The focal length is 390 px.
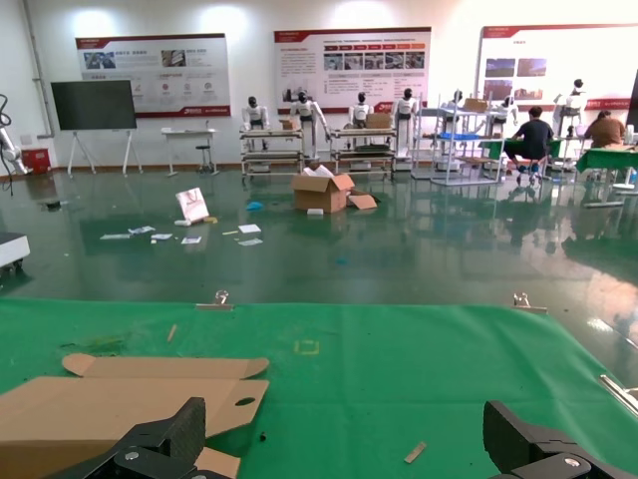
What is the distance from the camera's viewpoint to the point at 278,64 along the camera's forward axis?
275.69 inches

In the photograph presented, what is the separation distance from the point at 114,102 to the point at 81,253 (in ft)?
15.364

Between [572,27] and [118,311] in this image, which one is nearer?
[118,311]

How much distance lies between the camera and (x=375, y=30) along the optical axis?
6783 millimetres

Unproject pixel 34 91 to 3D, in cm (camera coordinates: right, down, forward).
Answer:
(-506.2, -265.8, 681.4)

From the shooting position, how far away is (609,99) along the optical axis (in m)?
6.556

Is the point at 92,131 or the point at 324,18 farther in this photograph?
the point at 92,131

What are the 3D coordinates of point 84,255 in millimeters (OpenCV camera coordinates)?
(-2081, 123, 3402)

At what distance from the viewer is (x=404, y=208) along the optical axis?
5.058 metres

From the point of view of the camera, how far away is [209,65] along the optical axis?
6937 millimetres

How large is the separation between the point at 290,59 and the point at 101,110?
3.554 m

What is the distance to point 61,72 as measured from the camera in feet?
22.608

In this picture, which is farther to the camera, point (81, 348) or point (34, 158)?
point (34, 158)

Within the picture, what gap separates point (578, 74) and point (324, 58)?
431.3 centimetres

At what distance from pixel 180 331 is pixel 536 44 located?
7.669 m

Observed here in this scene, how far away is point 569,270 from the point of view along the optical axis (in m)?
3.187

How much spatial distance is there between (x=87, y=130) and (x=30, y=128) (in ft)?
2.914

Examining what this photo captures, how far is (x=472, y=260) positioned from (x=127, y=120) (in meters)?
6.582

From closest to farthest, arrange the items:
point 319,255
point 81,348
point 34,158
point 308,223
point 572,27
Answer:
point 81,348 → point 319,255 → point 308,223 → point 572,27 → point 34,158

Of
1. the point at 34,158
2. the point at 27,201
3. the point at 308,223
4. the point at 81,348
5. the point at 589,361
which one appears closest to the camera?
the point at 589,361

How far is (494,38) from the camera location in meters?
6.427

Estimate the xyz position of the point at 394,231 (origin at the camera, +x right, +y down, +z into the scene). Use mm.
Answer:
(777, -117, 4166)

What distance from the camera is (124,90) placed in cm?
693.5
